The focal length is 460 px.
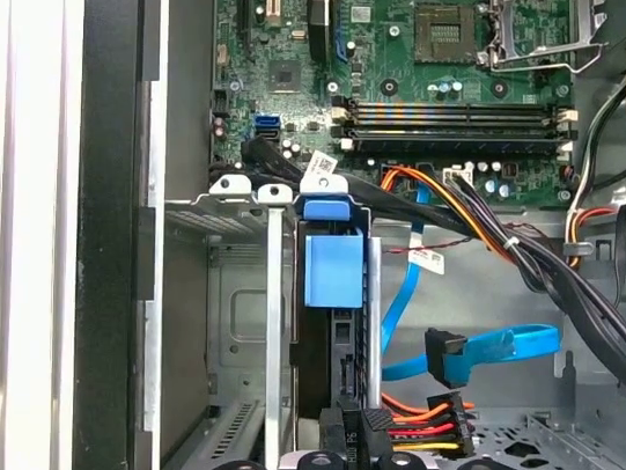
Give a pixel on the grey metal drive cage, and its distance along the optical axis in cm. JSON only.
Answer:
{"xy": [227, 317], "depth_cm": 31.9}

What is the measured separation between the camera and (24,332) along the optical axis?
0.33 m

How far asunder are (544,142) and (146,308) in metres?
0.25

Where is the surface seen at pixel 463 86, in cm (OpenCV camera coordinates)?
(10.3, -10.1, 31.3)

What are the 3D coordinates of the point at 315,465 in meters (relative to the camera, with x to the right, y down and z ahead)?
(0.001, 0.056, 0.109)

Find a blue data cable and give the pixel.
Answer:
[487, 351]

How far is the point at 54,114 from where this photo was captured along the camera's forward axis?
340 millimetres

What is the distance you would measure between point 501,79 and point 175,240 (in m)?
0.24

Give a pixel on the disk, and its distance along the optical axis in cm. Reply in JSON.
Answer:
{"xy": [330, 317], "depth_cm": 16.9}

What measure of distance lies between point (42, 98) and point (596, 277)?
0.39 meters

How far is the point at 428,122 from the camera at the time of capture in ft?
1.00

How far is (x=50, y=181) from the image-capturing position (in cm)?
33.6

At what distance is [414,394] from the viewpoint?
31.6 centimetres

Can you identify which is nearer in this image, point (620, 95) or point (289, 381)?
point (289, 381)

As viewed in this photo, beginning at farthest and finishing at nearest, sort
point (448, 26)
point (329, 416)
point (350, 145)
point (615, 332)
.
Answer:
point (448, 26) → point (350, 145) → point (615, 332) → point (329, 416)

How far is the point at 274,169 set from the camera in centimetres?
25.6

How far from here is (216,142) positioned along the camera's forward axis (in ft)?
1.03

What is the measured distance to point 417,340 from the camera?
0.32 meters

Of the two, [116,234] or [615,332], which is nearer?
[116,234]

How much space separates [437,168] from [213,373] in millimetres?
205
